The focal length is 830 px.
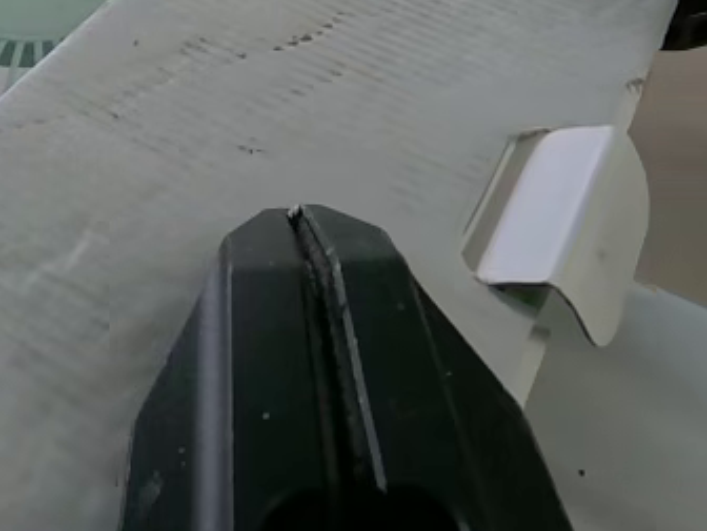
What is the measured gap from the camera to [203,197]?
0.351ft

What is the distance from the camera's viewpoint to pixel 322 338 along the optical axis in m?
0.079

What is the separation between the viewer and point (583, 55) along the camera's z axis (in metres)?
0.135

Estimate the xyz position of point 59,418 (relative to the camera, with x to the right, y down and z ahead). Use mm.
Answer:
(-31, 16, 86)

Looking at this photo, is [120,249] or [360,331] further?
[120,249]

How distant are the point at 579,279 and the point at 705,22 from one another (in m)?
0.102

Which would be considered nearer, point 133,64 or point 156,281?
point 156,281

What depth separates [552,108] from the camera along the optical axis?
0.417 ft

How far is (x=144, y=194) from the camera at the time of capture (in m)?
0.106

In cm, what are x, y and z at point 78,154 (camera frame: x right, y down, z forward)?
(-3.7, -1.5, 10.7)

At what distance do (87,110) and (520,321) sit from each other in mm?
64

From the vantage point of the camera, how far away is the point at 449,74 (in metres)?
0.129

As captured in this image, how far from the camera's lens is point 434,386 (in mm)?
69

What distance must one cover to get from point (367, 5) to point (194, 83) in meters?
0.035

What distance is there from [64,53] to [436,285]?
6.4 cm

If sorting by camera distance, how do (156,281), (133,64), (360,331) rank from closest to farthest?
(360,331), (156,281), (133,64)

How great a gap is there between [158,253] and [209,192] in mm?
12

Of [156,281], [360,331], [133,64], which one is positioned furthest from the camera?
[133,64]

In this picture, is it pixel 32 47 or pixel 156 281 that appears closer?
pixel 156 281

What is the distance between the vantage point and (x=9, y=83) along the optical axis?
115 millimetres

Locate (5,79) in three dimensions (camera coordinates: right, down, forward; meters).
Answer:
(-0.051, -0.027, 0.116)

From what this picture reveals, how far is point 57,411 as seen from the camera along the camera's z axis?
0.284ft

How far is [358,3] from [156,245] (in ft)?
0.195
